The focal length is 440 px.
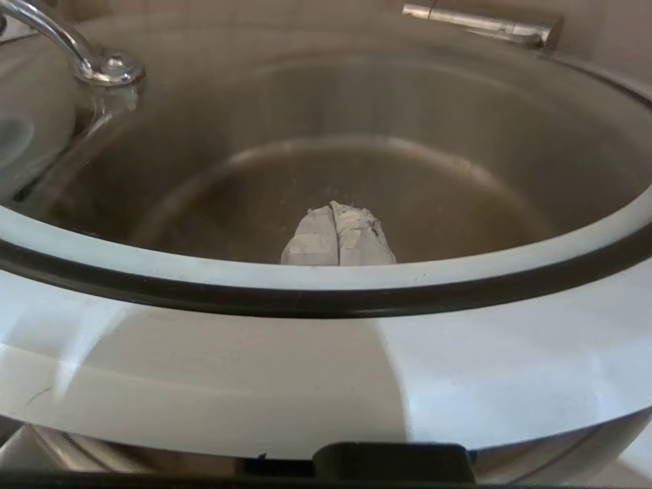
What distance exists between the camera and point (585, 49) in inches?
11.52

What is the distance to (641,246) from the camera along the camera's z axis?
104 millimetres

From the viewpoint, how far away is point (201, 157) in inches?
11.00

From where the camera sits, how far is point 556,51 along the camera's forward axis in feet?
0.98

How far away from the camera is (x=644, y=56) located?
276mm

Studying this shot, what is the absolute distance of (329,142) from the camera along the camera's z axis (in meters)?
0.27

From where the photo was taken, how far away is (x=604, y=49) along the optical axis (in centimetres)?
28.6

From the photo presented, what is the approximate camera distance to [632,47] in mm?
281
